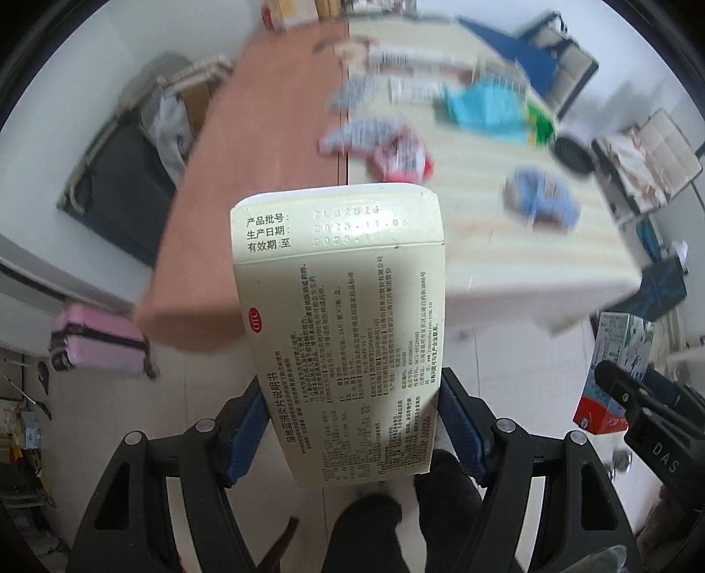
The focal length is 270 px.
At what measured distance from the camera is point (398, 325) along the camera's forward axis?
0.09 m

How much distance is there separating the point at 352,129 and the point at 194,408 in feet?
3.79

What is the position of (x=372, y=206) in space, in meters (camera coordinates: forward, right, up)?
(0.079, 0.004, 0.029)

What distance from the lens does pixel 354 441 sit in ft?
0.34

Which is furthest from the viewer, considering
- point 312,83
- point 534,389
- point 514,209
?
point 534,389

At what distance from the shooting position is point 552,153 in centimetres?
31.8

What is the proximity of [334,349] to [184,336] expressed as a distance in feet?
1.12

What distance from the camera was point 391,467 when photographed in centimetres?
11.3

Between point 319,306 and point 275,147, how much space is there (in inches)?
13.90

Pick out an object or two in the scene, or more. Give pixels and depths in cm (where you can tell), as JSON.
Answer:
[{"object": "cream medicine box", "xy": [348, 318], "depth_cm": 8.6}, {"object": "pink suitcase", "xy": [93, 344]}]

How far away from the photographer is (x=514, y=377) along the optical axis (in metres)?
0.91

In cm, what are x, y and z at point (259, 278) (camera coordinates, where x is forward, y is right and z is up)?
(8.0, -3.1, 0.7)

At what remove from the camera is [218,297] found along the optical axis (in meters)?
0.28

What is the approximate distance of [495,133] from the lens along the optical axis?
12.30 inches

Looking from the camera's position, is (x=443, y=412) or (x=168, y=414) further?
(x=168, y=414)

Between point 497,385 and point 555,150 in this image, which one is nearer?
point 555,150

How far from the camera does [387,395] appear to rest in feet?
0.32

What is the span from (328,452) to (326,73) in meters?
0.59
